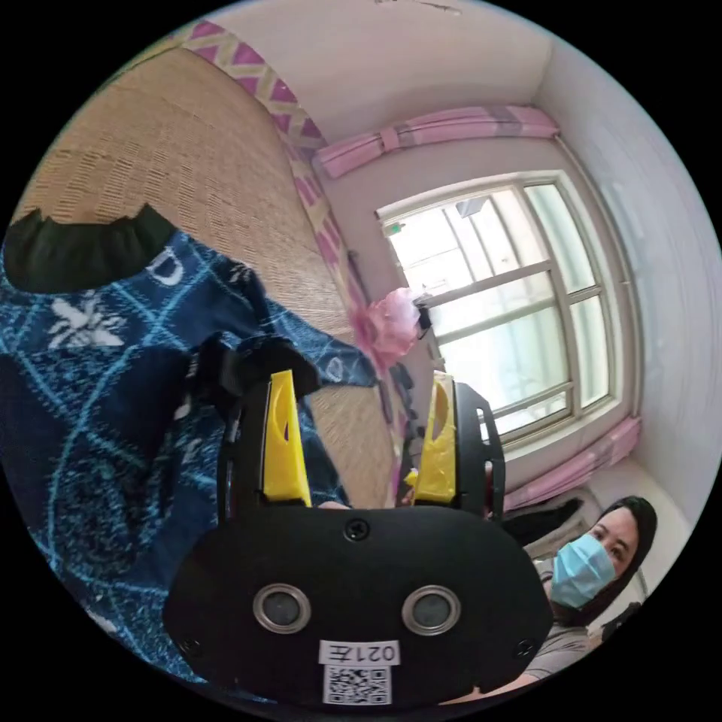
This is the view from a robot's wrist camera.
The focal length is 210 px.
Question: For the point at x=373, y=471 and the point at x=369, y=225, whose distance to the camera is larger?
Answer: The point at x=369, y=225.

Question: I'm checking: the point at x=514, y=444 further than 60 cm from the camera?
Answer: yes

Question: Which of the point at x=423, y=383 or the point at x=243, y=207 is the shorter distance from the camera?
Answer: The point at x=243, y=207 is closest.

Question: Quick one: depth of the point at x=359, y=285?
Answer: It's roughly 128 cm from the lens.

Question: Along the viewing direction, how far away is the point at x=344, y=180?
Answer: Roughly 119 cm from the viewpoint.

